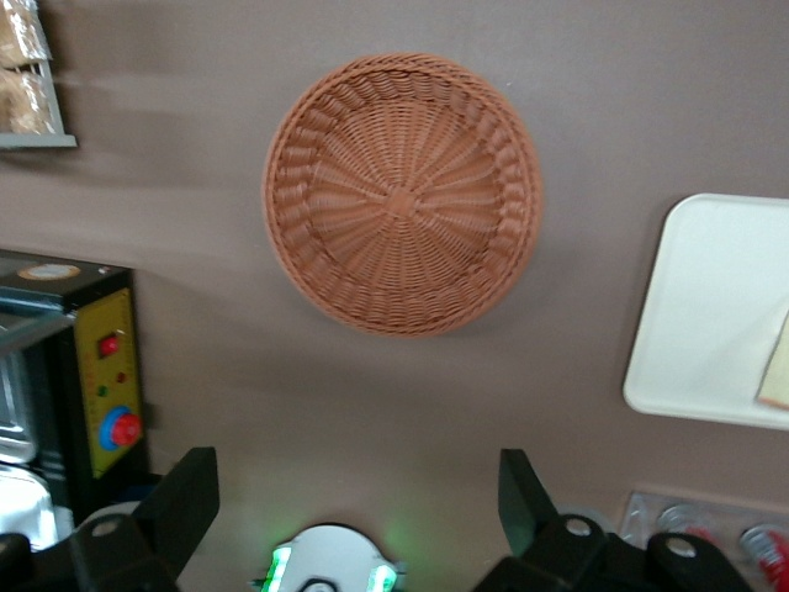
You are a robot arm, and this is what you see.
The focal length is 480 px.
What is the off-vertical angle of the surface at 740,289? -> Approx. 89 deg.
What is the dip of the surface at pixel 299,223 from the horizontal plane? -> Approx. 52 deg.
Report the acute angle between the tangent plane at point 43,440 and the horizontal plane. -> Approx. 15 deg.
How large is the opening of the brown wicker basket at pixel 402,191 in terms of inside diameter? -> Approx. 27.6 cm.
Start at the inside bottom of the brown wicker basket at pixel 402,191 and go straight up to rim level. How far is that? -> Approx. 4.6 cm.
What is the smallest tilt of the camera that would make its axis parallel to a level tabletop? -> Approx. 70 deg.
